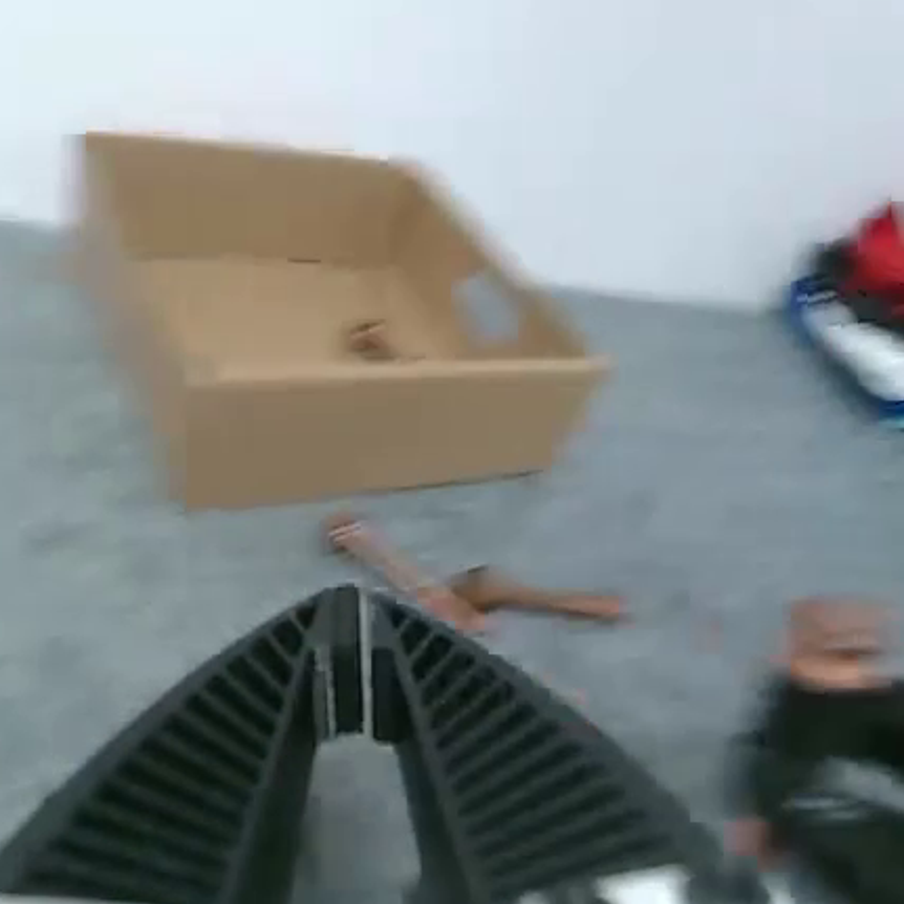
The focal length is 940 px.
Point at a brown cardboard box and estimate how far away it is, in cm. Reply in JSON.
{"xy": [233, 259], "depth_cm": 51.3}
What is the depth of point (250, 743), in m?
0.102
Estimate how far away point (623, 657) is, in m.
0.387
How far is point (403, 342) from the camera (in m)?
0.513
